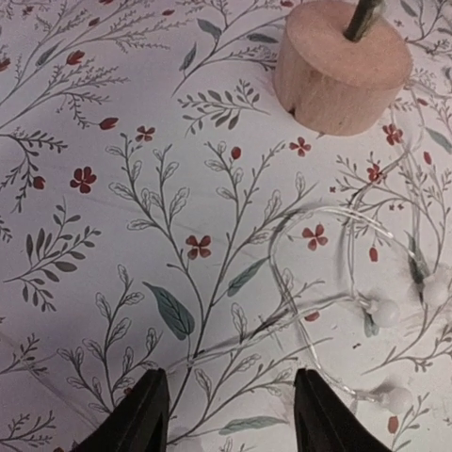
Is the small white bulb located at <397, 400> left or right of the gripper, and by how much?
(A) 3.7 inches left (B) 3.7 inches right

(B)

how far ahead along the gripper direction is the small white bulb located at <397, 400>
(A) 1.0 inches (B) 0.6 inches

(A)

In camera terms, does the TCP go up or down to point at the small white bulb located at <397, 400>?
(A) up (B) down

(B)

